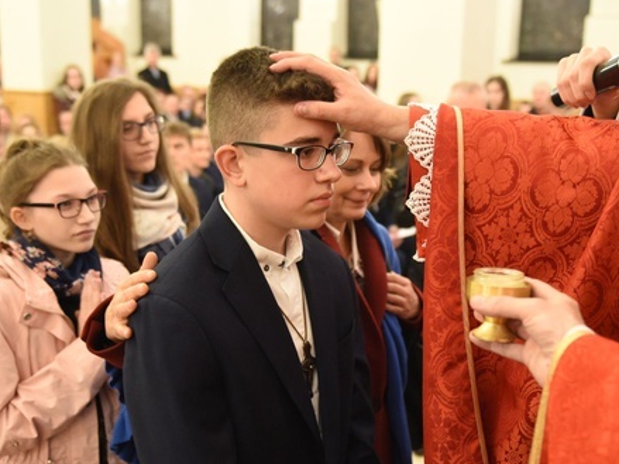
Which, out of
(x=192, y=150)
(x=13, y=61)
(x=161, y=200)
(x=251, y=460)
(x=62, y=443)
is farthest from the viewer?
(x=13, y=61)

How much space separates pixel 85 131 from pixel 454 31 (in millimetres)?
6789

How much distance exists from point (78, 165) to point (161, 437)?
115 centimetres

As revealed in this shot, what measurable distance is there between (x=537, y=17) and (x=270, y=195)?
11.0m

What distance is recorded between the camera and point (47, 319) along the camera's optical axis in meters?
2.15

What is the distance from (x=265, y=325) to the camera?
1.55 metres

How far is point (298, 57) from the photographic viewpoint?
166cm

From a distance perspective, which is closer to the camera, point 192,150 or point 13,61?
point 192,150

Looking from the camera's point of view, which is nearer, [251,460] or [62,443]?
[251,460]

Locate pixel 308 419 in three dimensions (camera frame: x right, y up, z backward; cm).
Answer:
(0, -37, -155)

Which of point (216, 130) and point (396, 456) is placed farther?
point (396, 456)

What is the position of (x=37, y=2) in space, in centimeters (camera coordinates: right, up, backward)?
(-383, 323, -1107)

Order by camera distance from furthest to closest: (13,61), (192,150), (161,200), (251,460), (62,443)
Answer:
(13,61), (192,150), (161,200), (62,443), (251,460)

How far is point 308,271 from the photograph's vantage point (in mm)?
1745

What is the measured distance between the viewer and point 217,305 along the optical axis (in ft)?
5.01

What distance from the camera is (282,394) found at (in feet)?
5.10

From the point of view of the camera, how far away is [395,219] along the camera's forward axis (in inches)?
199

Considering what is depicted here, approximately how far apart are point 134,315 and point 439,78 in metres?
8.03

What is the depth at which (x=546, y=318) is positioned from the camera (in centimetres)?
121

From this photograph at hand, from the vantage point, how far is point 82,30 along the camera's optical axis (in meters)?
11.8

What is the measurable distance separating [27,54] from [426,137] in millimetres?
10900

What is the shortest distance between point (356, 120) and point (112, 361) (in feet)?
2.40

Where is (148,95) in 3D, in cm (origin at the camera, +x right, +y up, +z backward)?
(-61, 52, -298)
